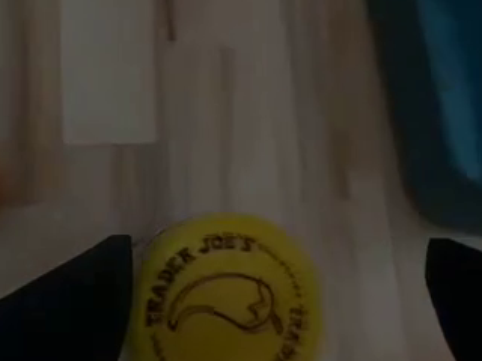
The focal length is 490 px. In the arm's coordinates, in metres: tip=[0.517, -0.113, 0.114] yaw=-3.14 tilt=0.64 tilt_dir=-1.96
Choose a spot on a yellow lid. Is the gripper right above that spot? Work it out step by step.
Yellow lid: pixel (225, 313)
Spot straight below the gripper: (277, 259)
Error right in the image ≈ -0.013 m
Error up in the image ≈ -0.012 m
Image right, in the arm's axes = (cos(yaw), sin(yaw)) = (cos(-3.14), sin(-3.14)) = (-1.000, -0.002)
Image up, in the arm's axes = (-sin(yaw), cos(yaw)) = (0.002, -1.000)
Move = error right × image right + error up × image up = -0.013 × (-1.000, -0.002) + (-0.012) × (0.002, -1.000) = (0.013, 0.012) m
Goal = tip + move = (0.517, -0.113) + (0.013, 0.012) = (0.530, -0.101) m
Distance to move = √(0.013² + 0.012²) = 0.018 m
Lined up (within 0.02 m)? 0.018 < 0.02, so yes
